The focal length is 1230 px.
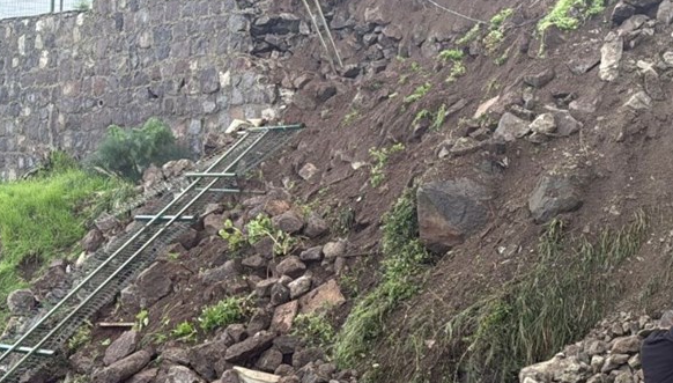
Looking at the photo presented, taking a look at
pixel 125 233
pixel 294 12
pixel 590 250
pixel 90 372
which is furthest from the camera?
pixel 294 12

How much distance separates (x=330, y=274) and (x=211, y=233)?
2220 mm

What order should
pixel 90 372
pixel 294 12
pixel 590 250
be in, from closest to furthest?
pixel 590 250 → pixel 90 372 → pixel 294 12

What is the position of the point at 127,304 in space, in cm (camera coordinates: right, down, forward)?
(-200, 109, 1214)

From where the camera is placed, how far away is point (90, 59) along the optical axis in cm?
1848

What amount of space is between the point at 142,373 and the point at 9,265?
5.16m

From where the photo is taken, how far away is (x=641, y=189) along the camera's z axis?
9.73m

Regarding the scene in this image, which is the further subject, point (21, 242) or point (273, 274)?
point (21, 242)

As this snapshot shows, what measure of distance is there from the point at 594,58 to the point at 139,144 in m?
7.10

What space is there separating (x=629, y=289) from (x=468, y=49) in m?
5.06

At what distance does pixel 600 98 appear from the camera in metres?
10.8

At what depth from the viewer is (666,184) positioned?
9652 millimetres

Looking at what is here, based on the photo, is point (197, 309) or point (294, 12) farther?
point (294, 12)

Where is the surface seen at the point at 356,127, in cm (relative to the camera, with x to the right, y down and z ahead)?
(23, -70, 1354)

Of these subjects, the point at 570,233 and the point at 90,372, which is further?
the point at 90,372

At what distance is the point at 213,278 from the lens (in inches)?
468

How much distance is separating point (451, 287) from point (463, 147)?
164 cm

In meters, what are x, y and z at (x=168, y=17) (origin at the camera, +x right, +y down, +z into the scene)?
(-2.30, -2.40, 17.32)

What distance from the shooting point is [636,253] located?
9289 millimetres

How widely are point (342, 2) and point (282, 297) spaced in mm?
6137

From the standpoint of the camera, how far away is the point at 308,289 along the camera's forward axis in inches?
434

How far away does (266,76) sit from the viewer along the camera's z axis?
15759 mm

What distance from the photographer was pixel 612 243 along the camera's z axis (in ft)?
30.9
